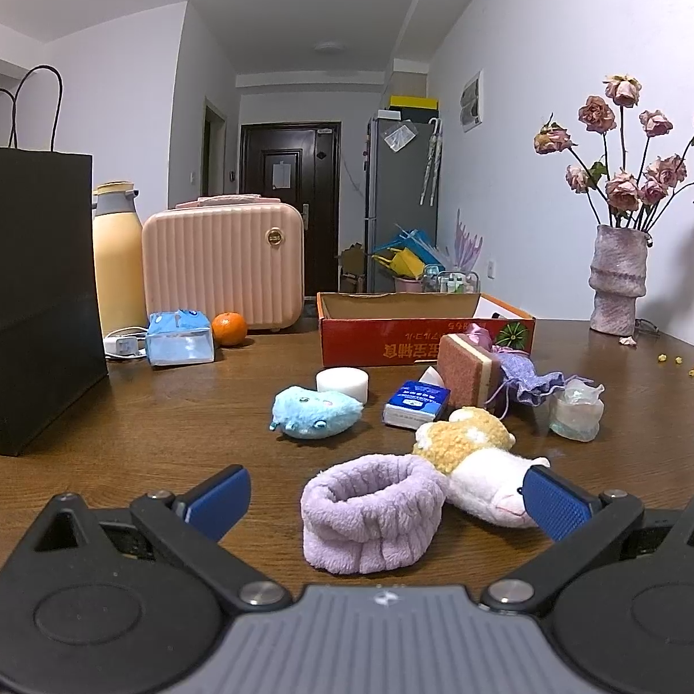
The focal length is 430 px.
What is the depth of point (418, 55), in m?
3.12
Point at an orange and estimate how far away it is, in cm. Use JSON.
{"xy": [229, 328], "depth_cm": 67.0}
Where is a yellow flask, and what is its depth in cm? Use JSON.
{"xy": [116, 267], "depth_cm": 67.3}
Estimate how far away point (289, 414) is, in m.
0.39
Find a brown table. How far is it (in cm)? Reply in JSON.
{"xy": [190, 416], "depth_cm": 43.8}
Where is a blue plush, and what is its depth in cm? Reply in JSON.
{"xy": [312, 411], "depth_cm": 39.1}
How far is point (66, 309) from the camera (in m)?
0.42
